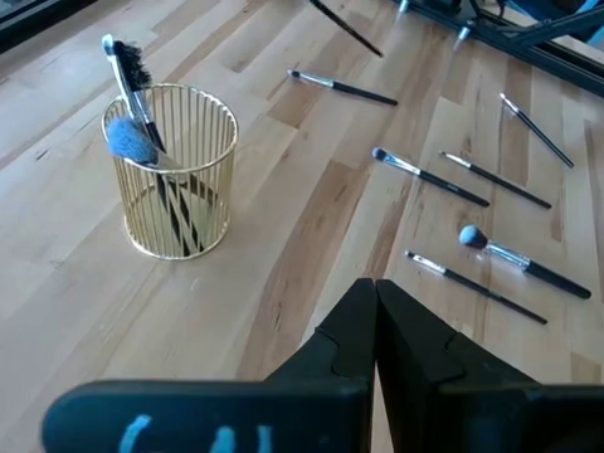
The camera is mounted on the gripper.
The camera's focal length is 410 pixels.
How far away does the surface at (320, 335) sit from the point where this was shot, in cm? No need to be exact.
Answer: 7 centimetres
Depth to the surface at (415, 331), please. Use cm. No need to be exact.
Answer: 7 centimetres
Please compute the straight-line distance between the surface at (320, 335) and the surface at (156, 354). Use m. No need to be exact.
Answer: 0.24 metres
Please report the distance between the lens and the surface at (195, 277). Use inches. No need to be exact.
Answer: 13 inches
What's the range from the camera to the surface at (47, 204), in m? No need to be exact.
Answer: 0.33 metres
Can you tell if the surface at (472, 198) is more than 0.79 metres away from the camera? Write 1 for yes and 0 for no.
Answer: 0
